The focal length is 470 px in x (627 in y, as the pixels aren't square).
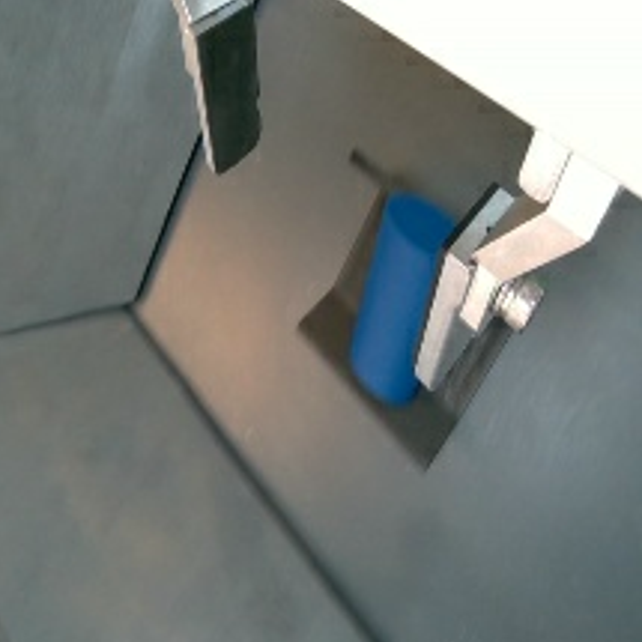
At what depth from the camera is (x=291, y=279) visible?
1.281 feet

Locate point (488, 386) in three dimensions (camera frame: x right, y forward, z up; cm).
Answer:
(11.5, 32.6, -3.4)

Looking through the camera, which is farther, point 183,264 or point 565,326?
point 183,264

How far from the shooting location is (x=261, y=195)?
1.314 feet

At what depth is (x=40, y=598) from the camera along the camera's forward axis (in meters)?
0.352

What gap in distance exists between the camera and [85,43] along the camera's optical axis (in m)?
0.379

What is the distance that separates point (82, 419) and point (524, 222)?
1.370 ft

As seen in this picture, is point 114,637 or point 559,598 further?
point 114,637

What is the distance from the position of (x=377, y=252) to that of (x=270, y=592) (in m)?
0.224

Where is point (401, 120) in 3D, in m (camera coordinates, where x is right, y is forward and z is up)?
(0.059, 0.348, 0.111)

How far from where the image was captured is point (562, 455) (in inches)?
12.08

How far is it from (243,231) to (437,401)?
0.198m

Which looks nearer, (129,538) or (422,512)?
(422,512)

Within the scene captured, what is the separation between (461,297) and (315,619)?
30.4 centimetres

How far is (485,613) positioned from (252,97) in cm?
30.8

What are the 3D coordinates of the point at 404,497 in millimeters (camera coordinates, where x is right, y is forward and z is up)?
(63, 353, -100)

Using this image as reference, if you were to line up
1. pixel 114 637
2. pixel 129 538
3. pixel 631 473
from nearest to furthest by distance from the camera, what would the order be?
1. pixel 631 473
2. pixel 114 637
3. pixel 129 538

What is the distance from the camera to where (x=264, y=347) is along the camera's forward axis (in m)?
0.404

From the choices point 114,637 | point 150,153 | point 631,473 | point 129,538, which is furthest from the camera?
point 150,153

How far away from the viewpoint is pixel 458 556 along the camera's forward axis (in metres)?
0.337

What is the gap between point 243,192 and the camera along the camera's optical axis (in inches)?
16.08

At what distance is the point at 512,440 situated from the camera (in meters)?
0.320

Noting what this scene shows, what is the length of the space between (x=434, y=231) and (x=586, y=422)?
142mm
